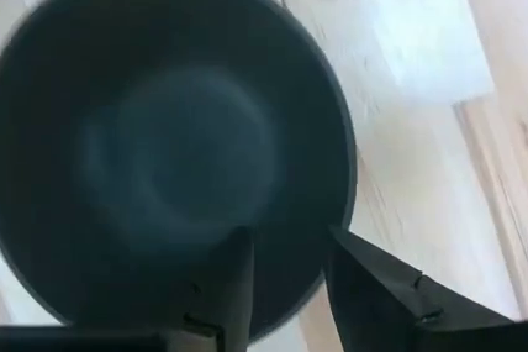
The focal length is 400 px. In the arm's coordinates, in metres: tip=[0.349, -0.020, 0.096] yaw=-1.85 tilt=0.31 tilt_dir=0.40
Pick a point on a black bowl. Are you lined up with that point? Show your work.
Black bowl: pixel (164, 134)
Where the gripper would land: (305, 192)
Gap right in the image ≈ -0.073 m
Gap up in the image ≈ 0.025 m
Image right, in the arm's axes = (cos(yaw), sin(yaw)) = (cos(-1.85), sin(-1.85)) = (-0.276, -0.961)
Image up, in the arm's axes = (-sin(yaw), cos(yaw)) = (0.961, -0.276)
Move = gap right × image right + gap up × image up = -0.073 × (-0.276, -0.961) + 0.025 × (0.961, -0.276) = (0.044, 0.063) m
Target = tip + move = (0.349, -0.020) + (0.044, 0.063) = (0.393, 0.043) m
Length of the move = √(0.044² + 0.063²) = 0.077 m
Lined up (within 0.02 m)? 0.077 ≥ 0.02, so no
